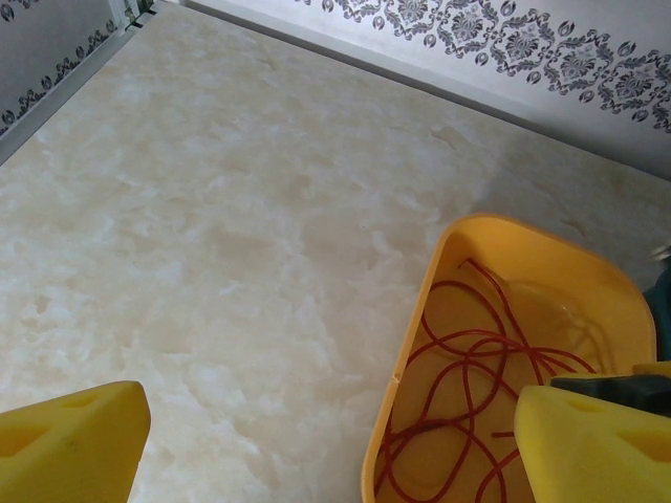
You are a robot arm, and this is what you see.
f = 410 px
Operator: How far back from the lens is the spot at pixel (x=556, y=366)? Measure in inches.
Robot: 12.9 inches
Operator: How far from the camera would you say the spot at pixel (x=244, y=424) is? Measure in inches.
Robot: 11.1 inches
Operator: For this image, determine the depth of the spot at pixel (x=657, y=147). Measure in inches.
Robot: 18.0 inches
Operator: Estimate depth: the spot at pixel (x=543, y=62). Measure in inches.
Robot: 16.8 inches
